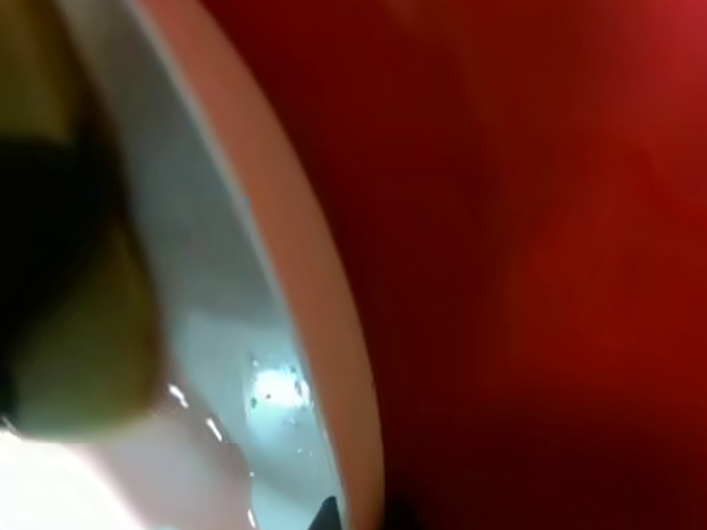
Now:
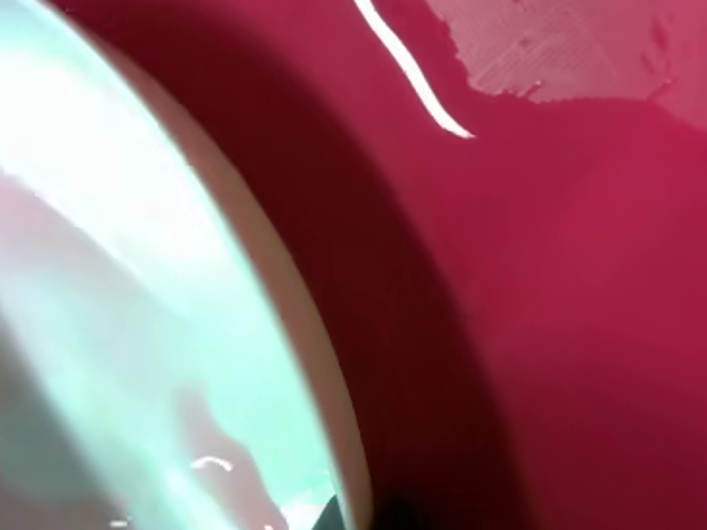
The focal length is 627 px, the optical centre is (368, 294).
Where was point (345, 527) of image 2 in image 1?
on the gripper
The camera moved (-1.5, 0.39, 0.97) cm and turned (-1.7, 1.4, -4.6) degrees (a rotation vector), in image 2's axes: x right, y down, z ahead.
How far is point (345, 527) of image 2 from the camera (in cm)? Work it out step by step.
Match in image 1: it moves with the camera, so can't triangulate
Estimated depth ≈ 8.0 cm
